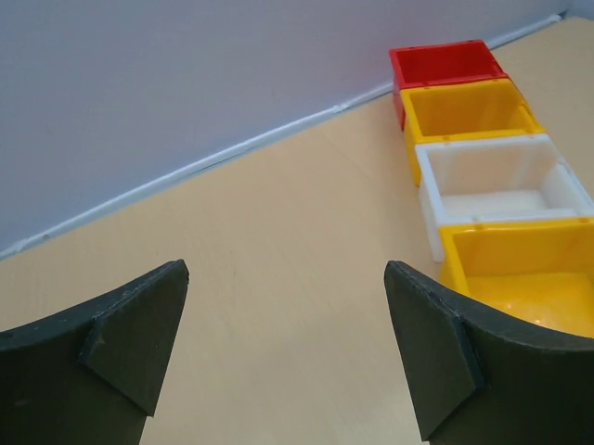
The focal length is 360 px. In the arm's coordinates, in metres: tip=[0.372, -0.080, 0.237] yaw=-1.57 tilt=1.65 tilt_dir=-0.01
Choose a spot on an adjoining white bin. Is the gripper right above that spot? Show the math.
Adjoining white bin: pixel (499, 180)
Where the gripper would land: (334, 422)
Gap right in the image ≈ 0.218 m
Gap up in the image ≈ 0.244 m
Image right, in the arm's axes = (cos(yaw), sin(yaw)) = (cos(-1.57), sin(-1.57)) = (0.001, -1.000)
Image up, in the arm's axes = (-sin(yaw), cos(yaw)) = (1.000, 0.001)
Move = gap right · image right + gap up · image up = 0.218 · (0.001, -1.000) + 0.244 · (1.000, 0.001) = (0.244, -0.218) m
Goal = tip + move = (0.372, -0.080) + (0.244, -0.218) = (0.616, -0.298) m
Length of the move = √(0.244² + (-0.218)²) = 0.327 m
Lined up (within 0.02 m)? 0.327 ≥ 0.02, so no
